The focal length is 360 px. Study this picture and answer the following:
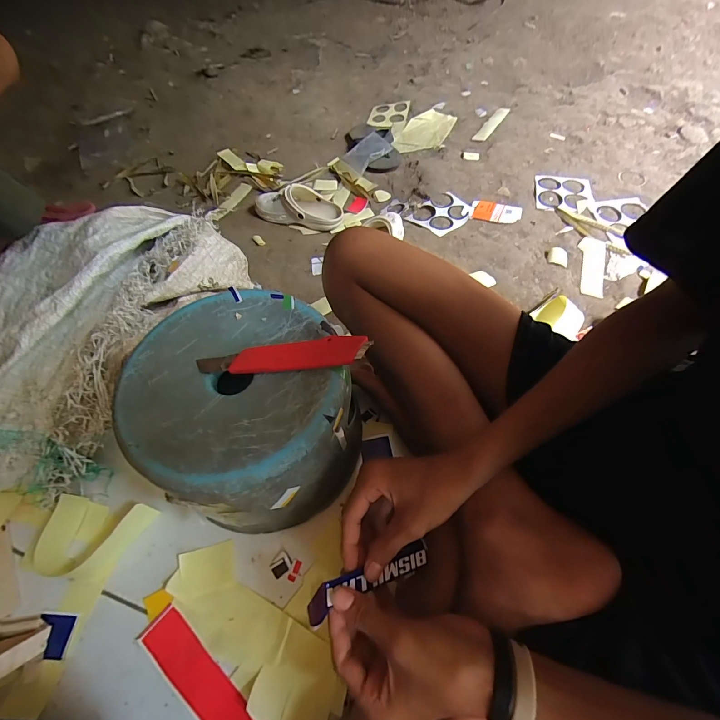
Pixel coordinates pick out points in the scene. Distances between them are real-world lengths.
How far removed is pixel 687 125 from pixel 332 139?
1.022 metres

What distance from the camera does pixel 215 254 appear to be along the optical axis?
615 millimetres

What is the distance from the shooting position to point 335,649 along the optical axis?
290 mm

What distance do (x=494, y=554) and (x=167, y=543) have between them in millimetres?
367

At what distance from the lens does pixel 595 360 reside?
1.141 ft

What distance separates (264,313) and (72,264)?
321mm

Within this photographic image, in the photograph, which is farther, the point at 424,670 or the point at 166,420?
the point at 166,420

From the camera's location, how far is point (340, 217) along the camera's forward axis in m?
0.929

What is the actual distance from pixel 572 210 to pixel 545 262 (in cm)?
19.9

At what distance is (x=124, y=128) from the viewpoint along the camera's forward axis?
4.135ft

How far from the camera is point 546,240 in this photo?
0.807 metres

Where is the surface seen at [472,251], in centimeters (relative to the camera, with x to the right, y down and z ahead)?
(25.2, -24.4, 80.1)

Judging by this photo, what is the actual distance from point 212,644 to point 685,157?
1420 millimetres

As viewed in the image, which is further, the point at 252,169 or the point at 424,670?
the point at 252,169

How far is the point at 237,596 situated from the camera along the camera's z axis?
1.290ft

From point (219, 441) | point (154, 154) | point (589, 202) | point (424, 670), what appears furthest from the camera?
point (154, 154)

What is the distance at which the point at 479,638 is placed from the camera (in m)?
0.272

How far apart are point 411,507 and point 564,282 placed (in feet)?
2.096

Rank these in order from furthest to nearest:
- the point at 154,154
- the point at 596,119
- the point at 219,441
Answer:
the point at 154,154, the point at 596,119, the point at 219,441

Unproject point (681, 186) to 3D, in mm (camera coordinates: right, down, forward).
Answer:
(261, -141, 290)

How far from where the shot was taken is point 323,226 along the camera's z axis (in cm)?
92.4

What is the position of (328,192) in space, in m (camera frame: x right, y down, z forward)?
(-0.090, -0.485, 1.034)
